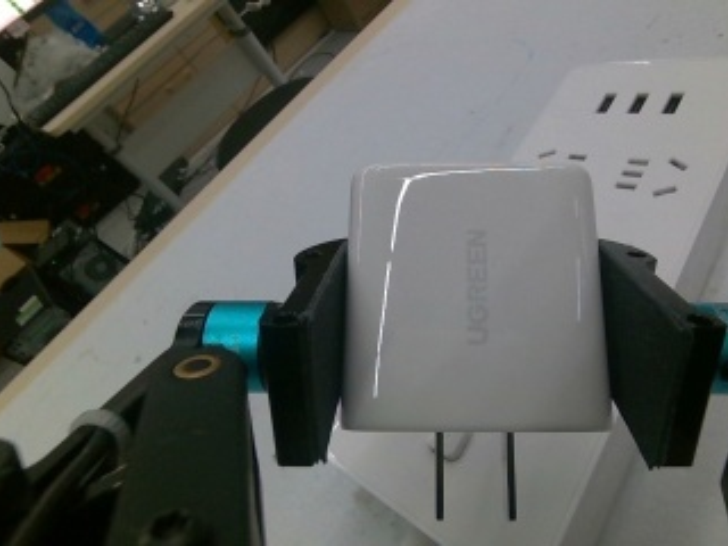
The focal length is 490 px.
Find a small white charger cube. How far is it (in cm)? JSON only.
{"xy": [476, 346], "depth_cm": 7.5}
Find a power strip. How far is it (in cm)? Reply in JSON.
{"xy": [658, 121], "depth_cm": 19.6}
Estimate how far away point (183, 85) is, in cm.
174.7
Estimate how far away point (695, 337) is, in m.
0.058
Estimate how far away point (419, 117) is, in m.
0.339
